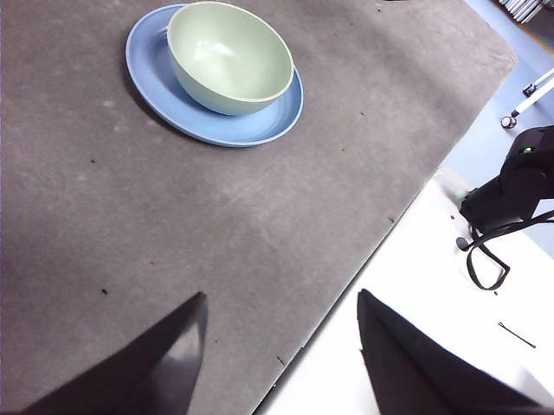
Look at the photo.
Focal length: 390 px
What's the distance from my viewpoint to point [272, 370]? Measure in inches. 13.3
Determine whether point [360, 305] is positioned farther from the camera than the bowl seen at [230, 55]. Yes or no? no
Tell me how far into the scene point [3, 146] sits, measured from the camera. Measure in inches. 13.1
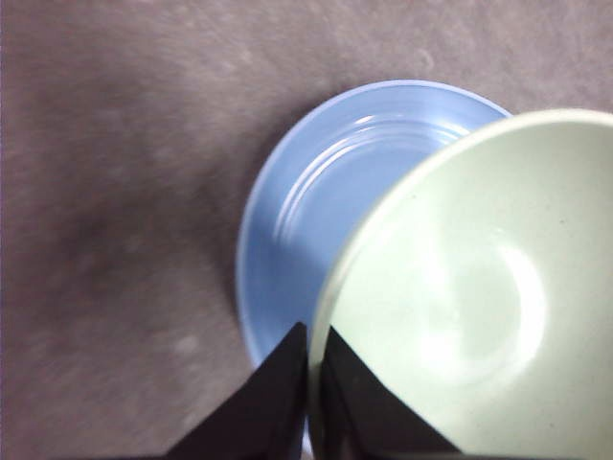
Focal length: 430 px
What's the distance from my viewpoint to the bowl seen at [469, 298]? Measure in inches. 6.2
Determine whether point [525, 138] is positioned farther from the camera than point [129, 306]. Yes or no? no
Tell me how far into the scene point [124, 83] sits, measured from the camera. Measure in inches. 8.5
